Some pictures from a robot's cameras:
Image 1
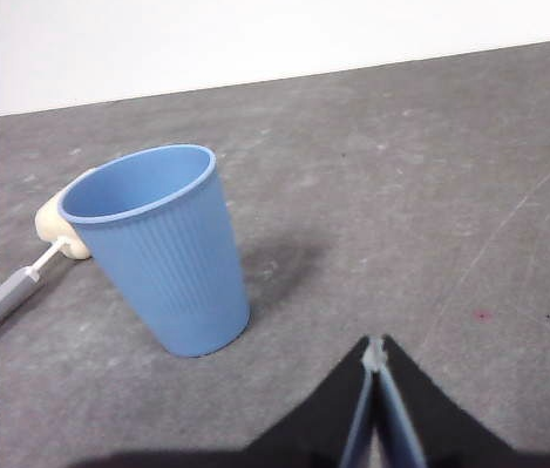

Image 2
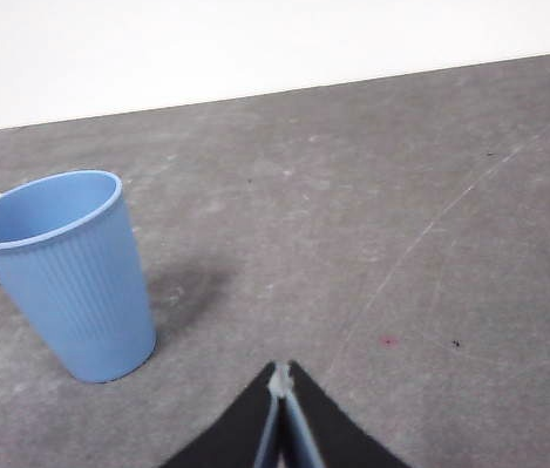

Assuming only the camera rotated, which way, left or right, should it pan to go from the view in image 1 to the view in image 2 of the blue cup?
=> Right.
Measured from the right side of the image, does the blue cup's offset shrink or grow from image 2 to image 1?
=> Shrink.
